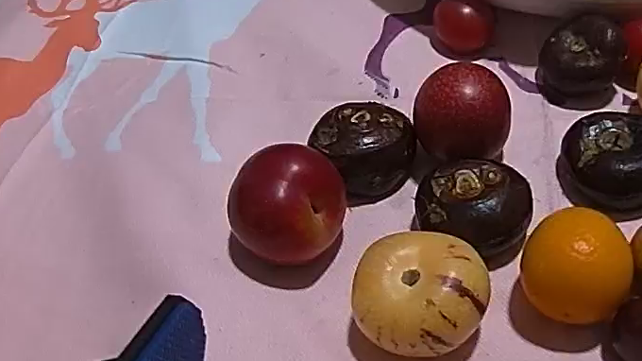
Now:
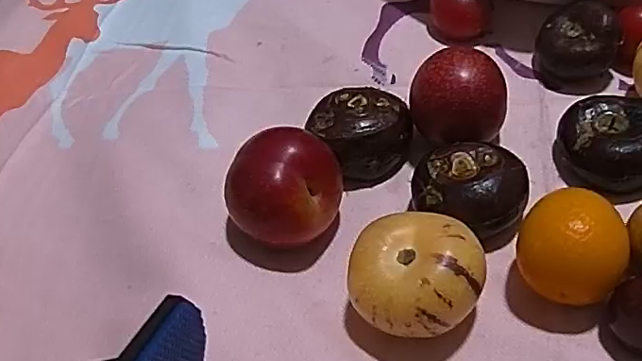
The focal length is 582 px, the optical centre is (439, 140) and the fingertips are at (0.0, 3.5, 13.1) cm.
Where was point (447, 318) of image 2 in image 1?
[451, 338]
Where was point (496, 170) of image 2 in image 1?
[500, 188]
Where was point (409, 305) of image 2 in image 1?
[413, 326]
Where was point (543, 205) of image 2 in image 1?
[547, 225]
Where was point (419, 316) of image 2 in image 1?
[424, 336]
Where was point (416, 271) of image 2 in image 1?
[421, 292]
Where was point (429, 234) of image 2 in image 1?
[433, 255]
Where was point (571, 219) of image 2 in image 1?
[576, 240]
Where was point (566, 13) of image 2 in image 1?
[571, 28]
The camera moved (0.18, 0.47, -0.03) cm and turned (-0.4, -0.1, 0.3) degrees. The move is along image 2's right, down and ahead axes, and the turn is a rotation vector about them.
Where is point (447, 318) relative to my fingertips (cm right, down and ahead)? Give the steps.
Same point in image 1: (451, 338)
Lens distortion: too large to triangulate
Depth ~ 15.6 cm
Right of the camera = (x - centre x) * depth / focal length = (447 - 439) * 15.6 / 582 = 0.2 cm
Down from the camera = (y - centre y) * depth / focal length = (318 - 140) * 15.6 / 582 = 4.8 cm
From the fingertips = (right, down, depth) - fingertips = (0.2, 4.8, 15.6) - (0.0, 3.5, 13.1) = (0.2, 1.3, 2.5) cm
Is that point where the fingertips would close? no
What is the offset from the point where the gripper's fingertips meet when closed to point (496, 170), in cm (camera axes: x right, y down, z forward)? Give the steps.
Same point in image 1: (500, 188)
Lens distortion: small
With the camera's turn undone = (500, 188) rotated by (0.4, 0.1, -0.3) degrees = (501, 184)
Parallax in y = 184 - 170 = 14 px
Pixels from centre = 184 - 140 = 44 px
Depth = (focal length * move down - pixels from centre * move ahead) / parallax = (582 * 0.47 - 44 * (-0.03)) / 14 = (273.54 - (-1.32)) / 14 = 274.86 / 14 = 19.6 cm
Right of the camera = (x - centre x) * depth / focal length = (496 - 439) * 19.6 / 582 = 1.9 cm
Down from the camera = (y - centre y) * depth / focal length = (170 - 140) * 19.6 / 582 = 1.0 cm
From the fingertips = (right, down, depth) - fingertips = (1.9, 1.0, 19.6) - (0.0, 3.5, 13.1) = (1.9, -2.5, 6.5) cm
Is that point where the fingertips would close? no
